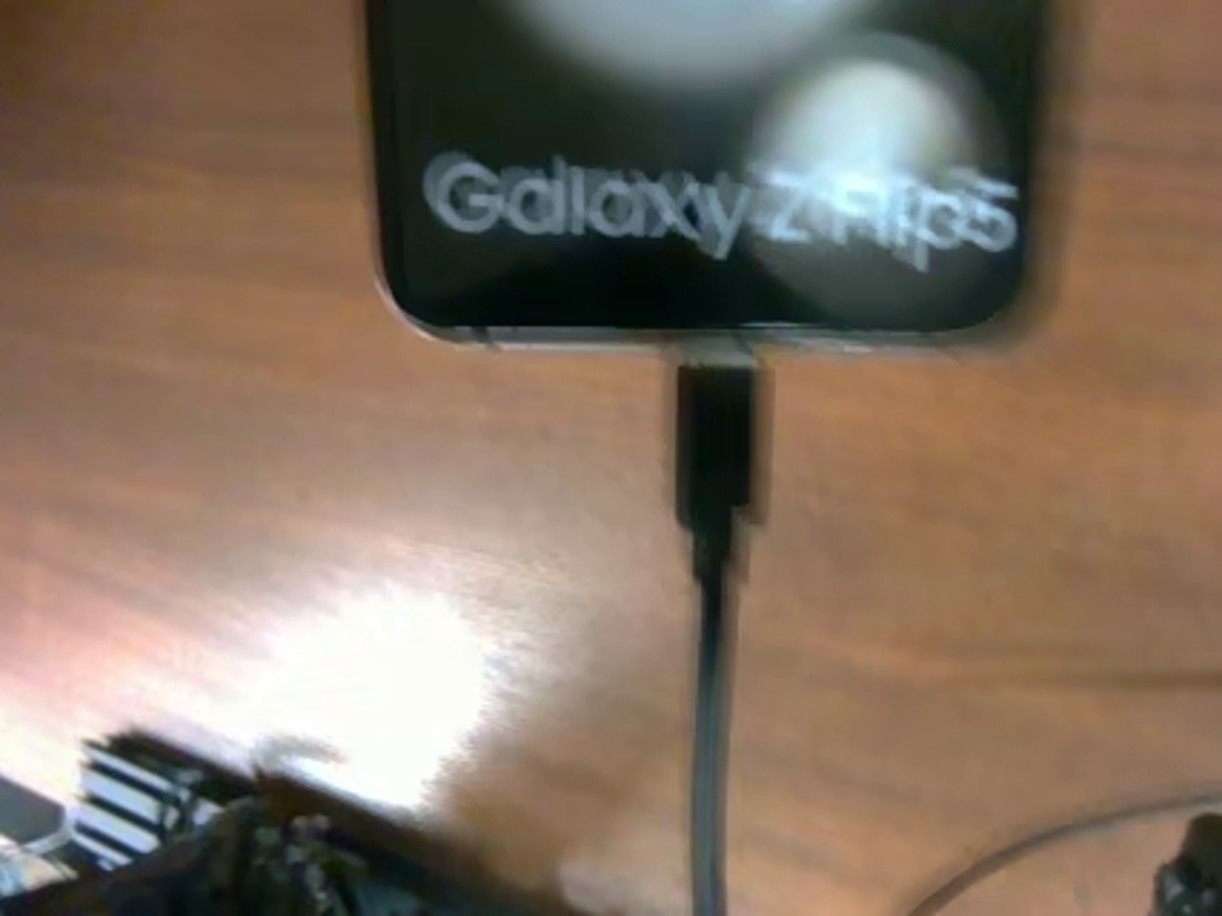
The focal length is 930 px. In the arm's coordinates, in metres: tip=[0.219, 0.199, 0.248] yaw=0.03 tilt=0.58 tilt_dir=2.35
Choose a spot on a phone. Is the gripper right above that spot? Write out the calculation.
Phone: pixel (673, 167)
Spot straight below the gripper: (1042, 607)
Gap right in the picture ~ -0.007 m
Gap up in the picture ~ 0.070 m
Picture right, in the arm's axes = (cos(yaw), sin(yaw)) = (cos(0.03), sin(0.03)) = (1.000, 0.030)
Picture up, in the arm's axes = (-sin(yaw), cos(yaw)) = (-0.030, 1.000)
Move = gap right * picture right + gap up * picture up = -0.007 * (1.000, 0.030) + 0.070 * (-0.030, 1.000) = (-0.009, 0.070) m
Goal = tip + move = (0.219, 0.199) + (-0.009, 0.070) = (0.210, 0.269) m
Length of the move = sqrt((-0.009)**2 + 0.070**2) = 0.071 m
Lined up (within 0.02 m)? 0.071 >= 0.02, so no
